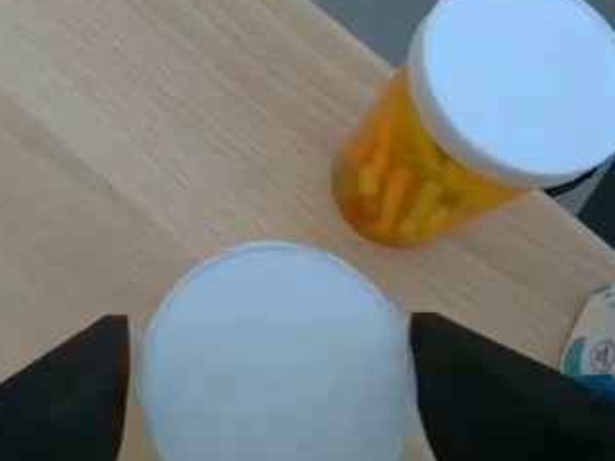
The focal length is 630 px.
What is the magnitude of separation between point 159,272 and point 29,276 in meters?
0.034

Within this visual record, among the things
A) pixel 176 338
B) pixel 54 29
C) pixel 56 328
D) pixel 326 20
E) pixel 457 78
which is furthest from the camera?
pixel 326 20

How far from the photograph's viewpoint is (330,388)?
0.098m

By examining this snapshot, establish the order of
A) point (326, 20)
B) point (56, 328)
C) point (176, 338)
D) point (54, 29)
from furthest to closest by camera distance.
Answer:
point (326, 20) > point (54, 29) > point (56, 328) > point (176, 338)

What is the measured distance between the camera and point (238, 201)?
0.175 metres

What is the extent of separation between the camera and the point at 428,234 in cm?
17.2

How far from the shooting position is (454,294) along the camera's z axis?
7.29 inches

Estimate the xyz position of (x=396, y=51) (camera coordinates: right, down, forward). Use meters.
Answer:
(0.188, -0.396, 1.428)

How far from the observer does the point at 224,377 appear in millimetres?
96

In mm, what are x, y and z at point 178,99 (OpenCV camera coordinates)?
(-38, -38, 179)

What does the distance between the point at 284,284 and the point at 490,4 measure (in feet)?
0.243

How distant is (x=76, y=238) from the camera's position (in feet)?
0.522

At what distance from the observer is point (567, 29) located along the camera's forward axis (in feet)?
0.442

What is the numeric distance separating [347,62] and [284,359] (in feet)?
0.405

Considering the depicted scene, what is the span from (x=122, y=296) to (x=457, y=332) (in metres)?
0.092

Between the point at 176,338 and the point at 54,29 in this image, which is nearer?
the point at 176,338

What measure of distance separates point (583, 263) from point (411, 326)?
109 mm

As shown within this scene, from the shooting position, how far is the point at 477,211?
14.9cm

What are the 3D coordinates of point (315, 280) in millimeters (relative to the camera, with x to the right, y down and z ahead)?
(1, 8, 102)

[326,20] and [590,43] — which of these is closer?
[590,43]

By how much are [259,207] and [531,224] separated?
8.2cm

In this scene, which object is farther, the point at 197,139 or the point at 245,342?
the point at 197,139

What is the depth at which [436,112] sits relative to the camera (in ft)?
0.407
